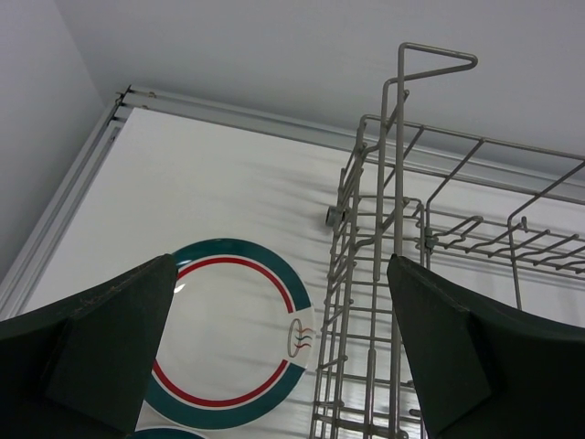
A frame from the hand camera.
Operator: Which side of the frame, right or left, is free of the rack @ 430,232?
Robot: left
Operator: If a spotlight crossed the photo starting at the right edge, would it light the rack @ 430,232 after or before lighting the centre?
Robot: before
